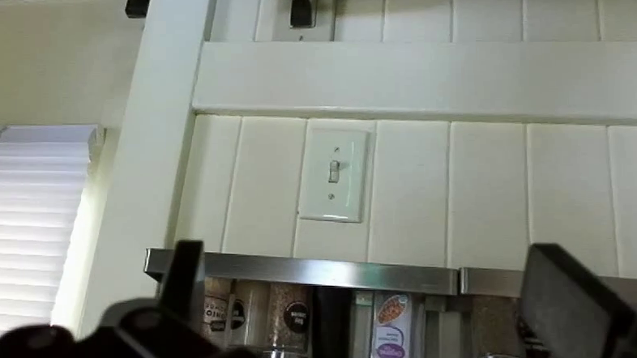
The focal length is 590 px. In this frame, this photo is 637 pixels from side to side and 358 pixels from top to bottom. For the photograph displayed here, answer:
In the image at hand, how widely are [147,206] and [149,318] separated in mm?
601

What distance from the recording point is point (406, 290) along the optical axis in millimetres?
590

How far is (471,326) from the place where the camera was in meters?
0.62

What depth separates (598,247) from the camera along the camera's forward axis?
2.121ft

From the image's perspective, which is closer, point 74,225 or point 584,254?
point 584,254

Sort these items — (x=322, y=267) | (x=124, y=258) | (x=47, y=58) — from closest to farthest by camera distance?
(x=322, y=267) < (x=124, y=258) < (x=47, y=58)

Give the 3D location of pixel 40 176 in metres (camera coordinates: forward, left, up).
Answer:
(0.827, 0.404, 0.003)

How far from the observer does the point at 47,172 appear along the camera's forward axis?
829 millimetres

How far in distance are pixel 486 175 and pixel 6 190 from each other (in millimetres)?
654

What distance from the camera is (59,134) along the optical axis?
0.85m

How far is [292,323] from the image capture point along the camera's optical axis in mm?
621

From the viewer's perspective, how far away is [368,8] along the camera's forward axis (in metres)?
0.78

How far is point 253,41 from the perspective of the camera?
76.7 cm

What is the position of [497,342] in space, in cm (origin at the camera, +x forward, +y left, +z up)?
(58.2, -16.7, -15.5)

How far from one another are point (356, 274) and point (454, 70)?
0.28 meters

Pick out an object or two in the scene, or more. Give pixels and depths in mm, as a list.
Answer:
- metal shelf (309, 270): 598 mm

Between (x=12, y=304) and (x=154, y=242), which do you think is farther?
(x=12, y=304)

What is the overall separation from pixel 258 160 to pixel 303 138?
6.1 centimetres
